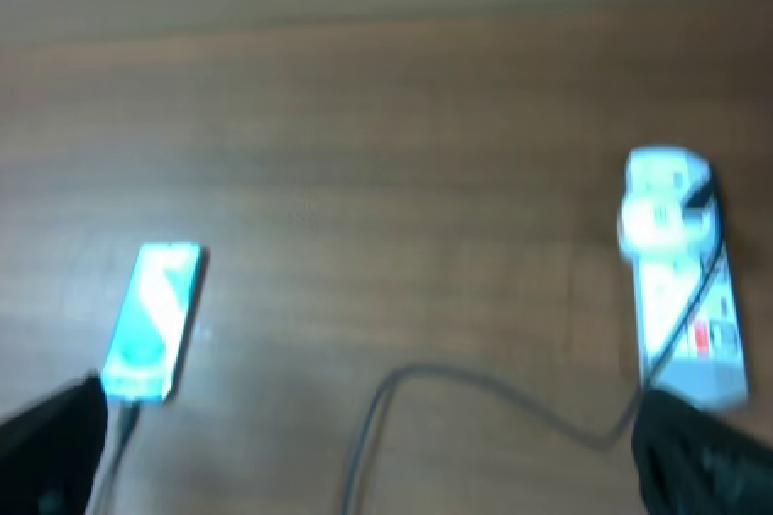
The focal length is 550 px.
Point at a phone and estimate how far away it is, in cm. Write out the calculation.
Position in the image: (144, 361)
Edge pixels: (133, 401), (174, 242)
Apparent span = sqrt((174 - 133)^2 + (401 - 242)^2) = 164 px
Actual span: about 14.9 cm
Depth = focal length * actual span / apparent span = 550 * 14.9 / 164 = 50.0 cm
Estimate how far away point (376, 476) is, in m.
0.406
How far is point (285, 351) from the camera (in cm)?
46.8
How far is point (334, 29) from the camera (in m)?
0.657
